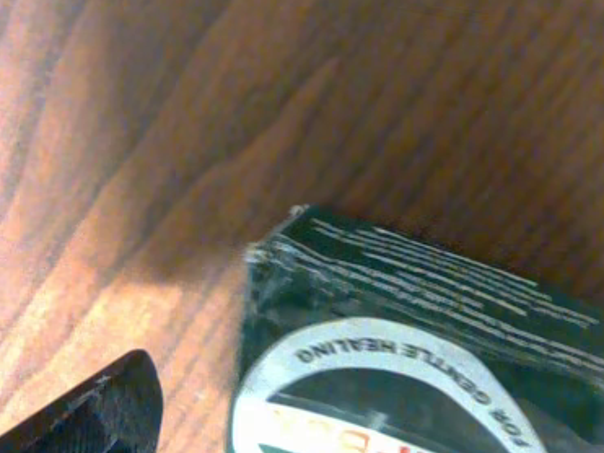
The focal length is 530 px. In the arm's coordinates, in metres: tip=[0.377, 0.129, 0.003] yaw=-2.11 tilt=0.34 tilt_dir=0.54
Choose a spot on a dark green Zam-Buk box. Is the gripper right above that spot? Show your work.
Dark green Zam-Buk box: pixel (437, 375)
Spot straight below the gripper: (378, 387)
Gap right in the picture ~ 0.012 m
Gap up in the picture ~ 0.011 m
Picture right, in the arm's axes = (cos(yaw), sin(yaw)) = (cos(-2.11), sin(-2.11)) = (-0.513, -0.858)
Picture up, in the arm's axes = (-sin(yaw), cos(yaw)) = (0.858, -0.513)
Move = gap right * picture right + gap up * picture up = 0.012 * (-0.513, -0.858) + 0.011 * (0.858, -0.513) = (0.003, -0.016) m
New position = tip + move = (0.377, 0.129) + (0.003, -0.016) = (0.380, 0.113) m
Distance to move = sqrt(0.003**2 + (-0.016)**2) = 0.016 m
Lined up (within 0.02 m)? 0.016 < 0.02, so yes
